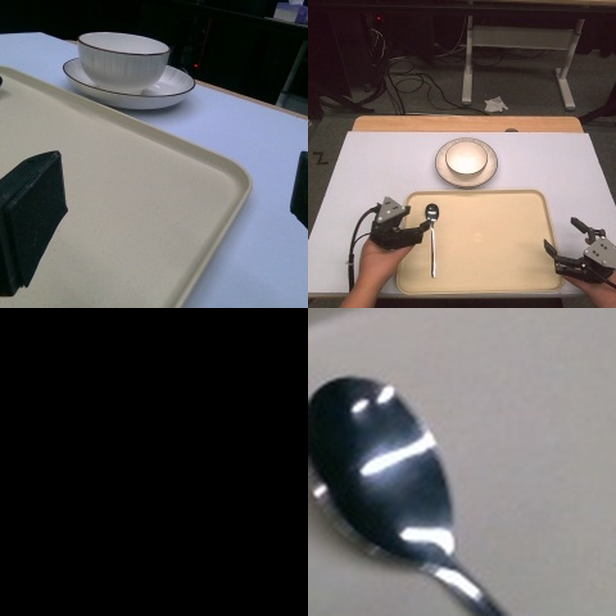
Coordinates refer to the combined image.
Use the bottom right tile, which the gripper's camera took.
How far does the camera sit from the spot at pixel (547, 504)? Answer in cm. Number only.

18.6

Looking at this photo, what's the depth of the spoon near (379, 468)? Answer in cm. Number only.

16.4

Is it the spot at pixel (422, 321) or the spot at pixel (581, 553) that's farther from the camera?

spot at pixel (422, 321)

